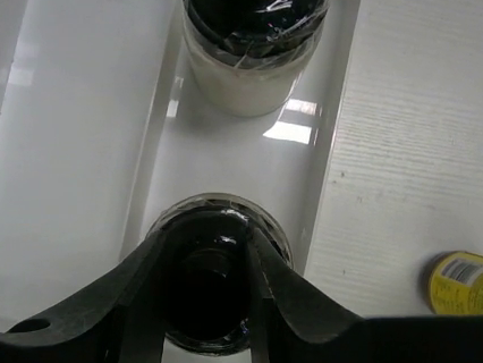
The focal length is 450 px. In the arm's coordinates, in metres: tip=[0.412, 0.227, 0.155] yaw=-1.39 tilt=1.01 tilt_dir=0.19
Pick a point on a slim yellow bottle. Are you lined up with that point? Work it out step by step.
Slim yellow bottle: pixel (465, 283)
Going straight down, the gripper lands at: (208, 239)
Offset right in the picture ≈ 0.127 m
Offset up in the picture ≈ -0.022 m
Picture right, in the arm's axes = (cos(yaw), sin(yaw)) = (cos(-1.39), sin(-1.39)) = (0.180, -0.984)
Picture up, in the arm's axes = (-sin(yaw), cos(yaw)) = (0.984, 0.180)
Move = offset right × picture right + offset up × picture up = 0.127 × (0.180, -0.984) + (-0.022) × (0.984, 0.180) = (0.001, -0.129) m
New position = tip + move = (0.412, 0.227) + (0.001, -0.129) = (0.413, 0.098) m
Length of the move = √(0.001² + (-0.129)²) = 0.129 m
Lined up (within 0.02 m)? 0.129 ≥ 0.02, so no
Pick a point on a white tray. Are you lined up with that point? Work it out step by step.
White tray: pixel (36, 120)
Going straight down, the gripper lands at: (208, 239)
Offset right in the picture ≈ -0.112 m
Offset up in the picture ≈ 0.074 m
Picture right, in the arm's axes = (cos(yaw), sin(yaw)) = (cos(-1.39), sin(-1.39)) = (0.180, -0.984)
Picture up, in the arm's axes = (-sin(yaw), cos(yaw)) = (0.984, 0.180)
Move = offset right × picture right + offset up × picture up = -0.112 × (0.180, -0.984) + 0.074 × (0.984, 0.180) = (0.053, 0.124) m
New position = tip + move = (0.412, 0.227) + (0.053, 0.124) = (0.465, 0.351) m
Length of the move = √(0.053² + 0.124²) = 0.135 m
Lined up (within 0.02 m)? 0.135 ≥ 0.02, so no
